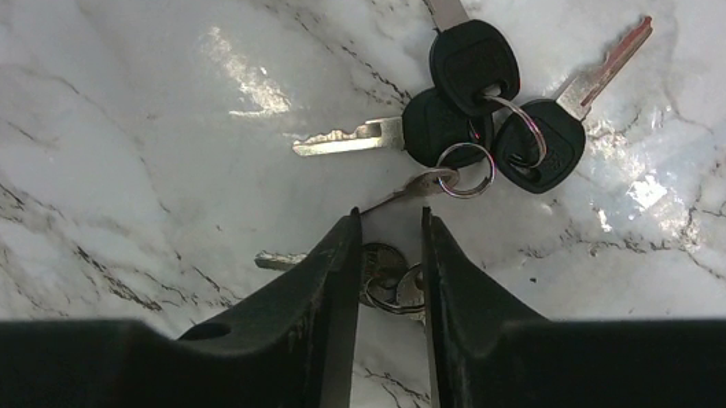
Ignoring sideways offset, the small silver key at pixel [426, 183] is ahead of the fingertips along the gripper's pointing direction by 0.009 meters.
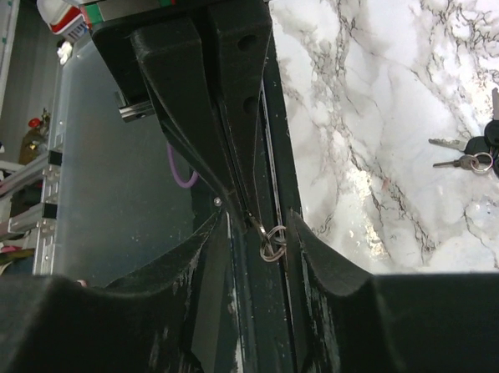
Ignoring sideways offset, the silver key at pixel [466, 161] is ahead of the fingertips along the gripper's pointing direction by 0.100 meters.
